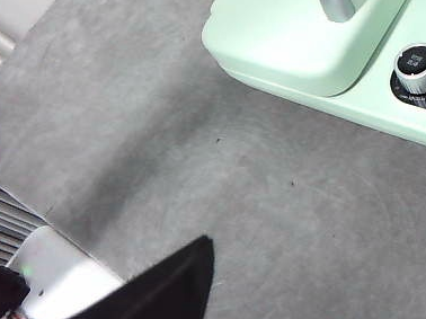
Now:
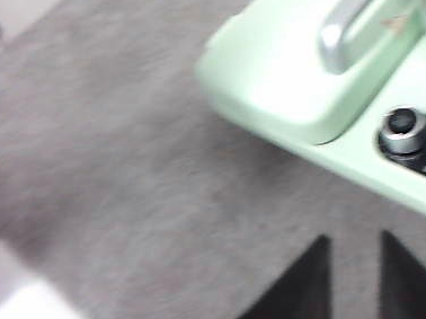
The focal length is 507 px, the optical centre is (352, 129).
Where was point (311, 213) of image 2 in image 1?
[337, 166]
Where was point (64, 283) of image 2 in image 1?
[111, 260]
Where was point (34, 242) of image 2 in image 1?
[78, 223]
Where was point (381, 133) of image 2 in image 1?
[397, 76]
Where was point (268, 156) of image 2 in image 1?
[288, 114]
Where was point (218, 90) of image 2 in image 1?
[228, 54]
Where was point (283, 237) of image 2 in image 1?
[313, 192]
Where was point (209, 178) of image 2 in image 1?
[233, 144]
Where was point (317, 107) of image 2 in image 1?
[328, 58]
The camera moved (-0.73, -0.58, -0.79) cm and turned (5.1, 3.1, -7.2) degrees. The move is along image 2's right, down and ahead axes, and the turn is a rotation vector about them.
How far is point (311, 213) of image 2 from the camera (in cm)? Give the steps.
Match in image 1: (337, 166)
Lens distortion: small
Corrected for the turn = (337, 166) rotated by (-5.1, -3.1, 7.2) degrees = (302, 208)
Parallax in x = 302 - 311 = -9 px, too small to triangulate
Estimated depth ≈ 44.2 cm
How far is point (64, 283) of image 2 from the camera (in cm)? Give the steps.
Match in image 1: (111, 260)
Lens distortion: small
Corrected for the turn = (111, 260) rotated by (-5.1, -3.1, 7.2) degrees = (51, 279)
Parallax in x = 51 - 64 = -13 px
Pixels from centre = 51 - 352 = -301 px
Depth = (focal length * move right - pixels from centre * move ahead) / parallax = (507 * (-0.73) - (-301) * (-0.79)) / (-13) = (-370.11 - 237.79) / (-13) = -607.9 / (-13) = 46.8 cm
